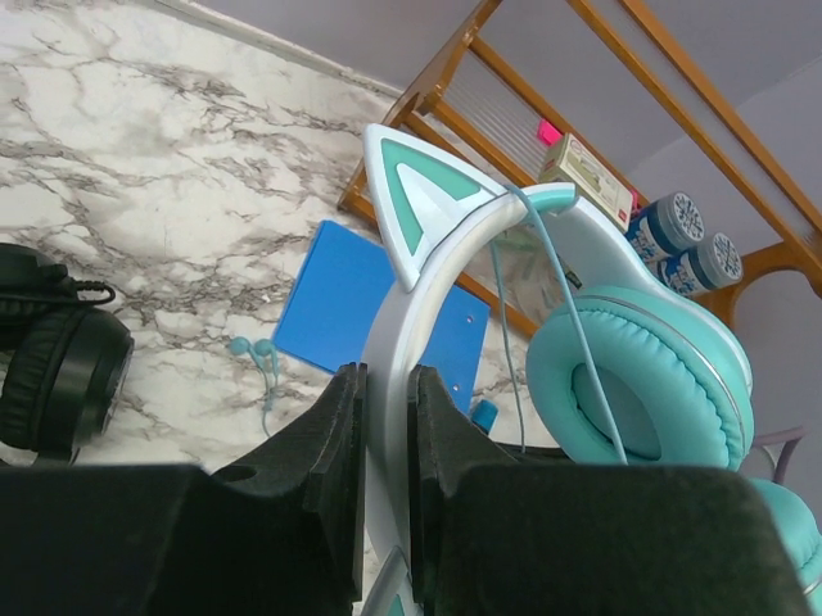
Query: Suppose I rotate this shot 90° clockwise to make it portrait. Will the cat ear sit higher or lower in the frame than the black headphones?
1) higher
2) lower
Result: 2
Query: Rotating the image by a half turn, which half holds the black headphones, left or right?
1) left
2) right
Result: 2
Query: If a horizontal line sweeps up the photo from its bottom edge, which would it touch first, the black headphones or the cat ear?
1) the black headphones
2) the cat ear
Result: 1
